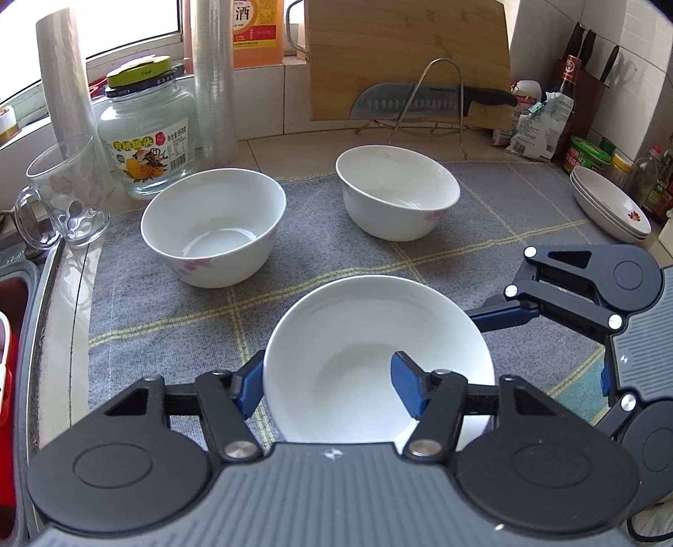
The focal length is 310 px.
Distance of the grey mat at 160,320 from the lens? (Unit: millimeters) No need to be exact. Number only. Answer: 204
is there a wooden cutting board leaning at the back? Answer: Yes, there is.
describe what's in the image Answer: A robot gripper holds a white bowl over a grey checked cloth on a kitchen counter, with two more white bowls behind it, a second gripper at the right, and jars, a cutting board and knives around.
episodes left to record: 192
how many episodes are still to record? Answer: There are 192 episodes left to record.
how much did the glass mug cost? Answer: Can't tell from the photo.
